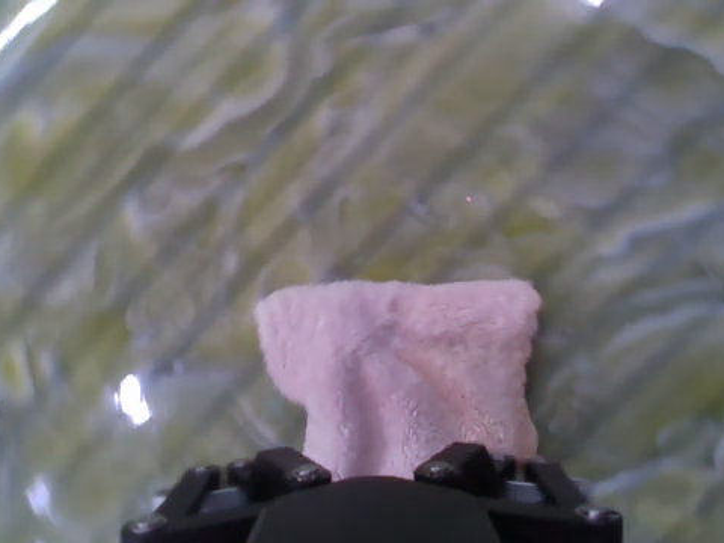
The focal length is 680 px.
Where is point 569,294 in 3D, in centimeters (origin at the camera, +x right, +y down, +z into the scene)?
(12.4, 1.4, 40.3)

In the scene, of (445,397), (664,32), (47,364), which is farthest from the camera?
(47,364)

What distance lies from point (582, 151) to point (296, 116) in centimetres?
17.0

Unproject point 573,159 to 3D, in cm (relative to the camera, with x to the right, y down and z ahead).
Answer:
(12.5, -6.6, 39.6)

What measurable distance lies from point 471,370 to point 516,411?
0.03 m

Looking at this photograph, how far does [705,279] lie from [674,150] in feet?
0.26

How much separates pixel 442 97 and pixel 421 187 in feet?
0.18

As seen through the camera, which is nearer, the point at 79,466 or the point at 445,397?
the point at 445,397

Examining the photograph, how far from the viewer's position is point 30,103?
0.41 m

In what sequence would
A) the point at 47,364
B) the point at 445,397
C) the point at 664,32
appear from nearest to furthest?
1. the point at 445,397
2. the point at 664,32
3. the point at 47,364

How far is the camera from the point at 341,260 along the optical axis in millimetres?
408

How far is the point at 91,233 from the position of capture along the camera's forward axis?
41.3 cm

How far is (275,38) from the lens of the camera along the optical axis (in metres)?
0.40

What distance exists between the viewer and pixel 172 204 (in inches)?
16.11

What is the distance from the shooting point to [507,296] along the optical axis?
1.153 feet

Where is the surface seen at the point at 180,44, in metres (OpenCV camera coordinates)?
(-0.106, -0.132, 0.401)

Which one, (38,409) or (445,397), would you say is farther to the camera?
(38,409)

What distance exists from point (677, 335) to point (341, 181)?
0.22m

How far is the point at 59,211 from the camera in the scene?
0.41m

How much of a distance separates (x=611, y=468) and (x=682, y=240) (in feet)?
0.47

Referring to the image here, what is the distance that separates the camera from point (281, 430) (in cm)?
41.7

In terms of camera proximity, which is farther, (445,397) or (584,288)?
(584,288)

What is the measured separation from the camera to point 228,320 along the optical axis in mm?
413
